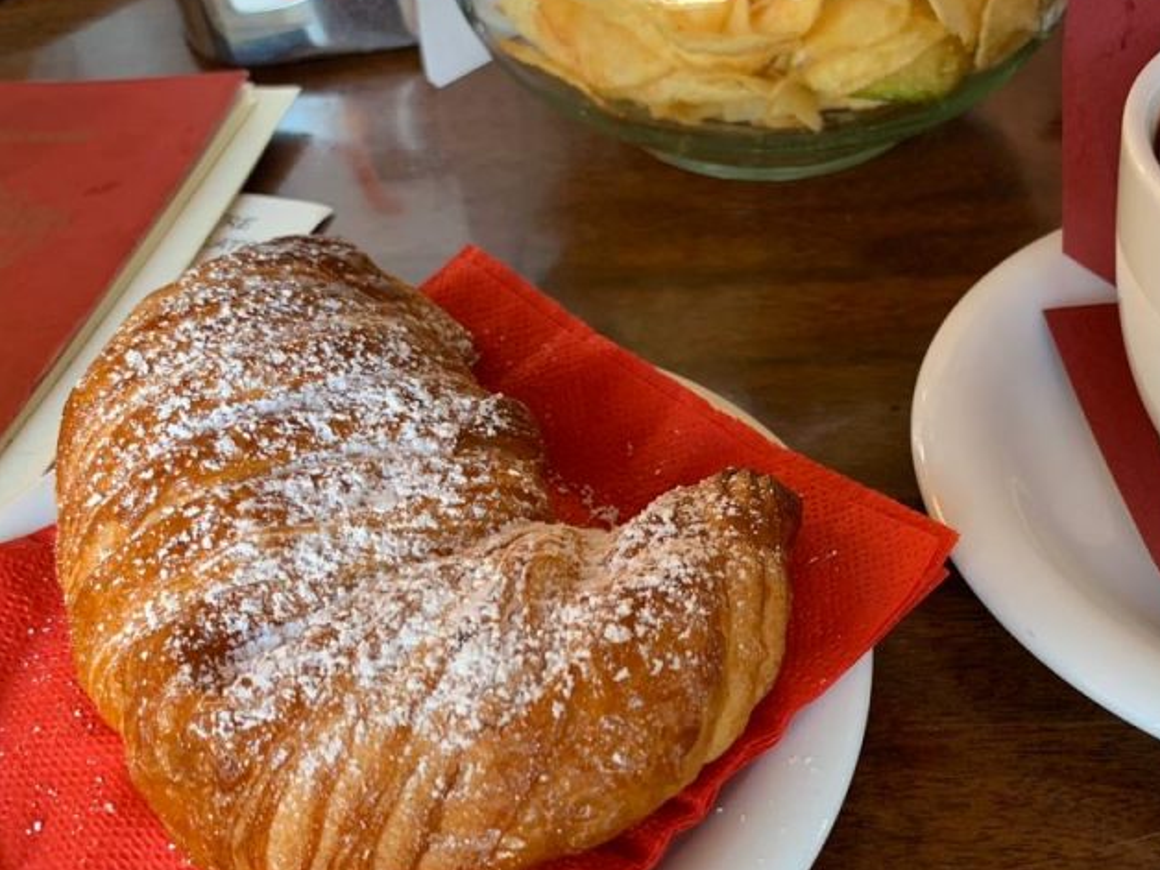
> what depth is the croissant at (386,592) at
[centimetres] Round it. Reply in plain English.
30 cm, roughly.
